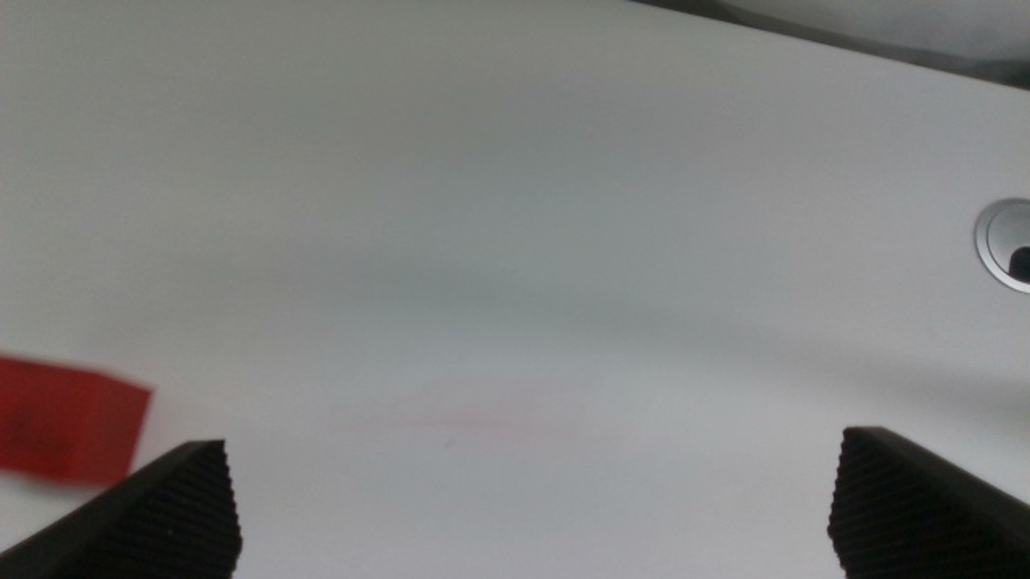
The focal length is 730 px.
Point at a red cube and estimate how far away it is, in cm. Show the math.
Position in the image: (70, 422)
Opposite edges: (57, 483), (77, 369)
Size in the image = √((77 - 57)² + (483 - 369)²) = 116 px
True size ≈ 4.8 cm
Depth = focal length × true size / size in the image = 730 × 4.8 / 116 = 30.2 cm
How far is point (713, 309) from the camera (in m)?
0.39
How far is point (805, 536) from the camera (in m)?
0.35
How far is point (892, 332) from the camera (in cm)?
38.5
